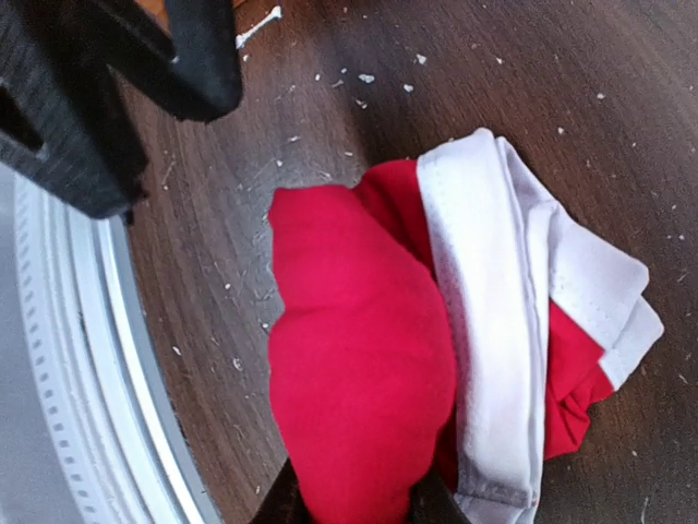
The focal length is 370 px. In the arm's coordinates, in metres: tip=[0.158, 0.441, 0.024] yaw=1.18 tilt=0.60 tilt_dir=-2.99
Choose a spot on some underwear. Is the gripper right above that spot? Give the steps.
Underwear: at (359, 359)
Going straight down, the gripper lands at: (376, 438)
Error right in the image ~ 0.012 m (measured in the arm's xy plane; from this camera angle, the point appears left of the landing spot)
Error up in the image ~ 0.035 m
Image right, in the arm's axes = (cos(yaw), sin(yaw)) = (cos(1.18), sin(1.18)) = (0.381, 0.925)
Image up, in the arm's axes = (-sin(yaw), cos(yaw)) = (-0.925, 0.381)
Move = error right * image right + error up * image up = 0.012 * (0.381, 0.925) + 0.035 * (-0.925, 0.381) = (-0.028, 0.024) m
Target = tip + move = (0.158, 0.441) + (-0.028, 0.024) = (0.130, 0.465) m
Distance to move = sqrt((-0.028)**2 + 0.024**2) = 0.037 m
Lined up (within 0.02 m)? 0.037 >= 0.02, so no
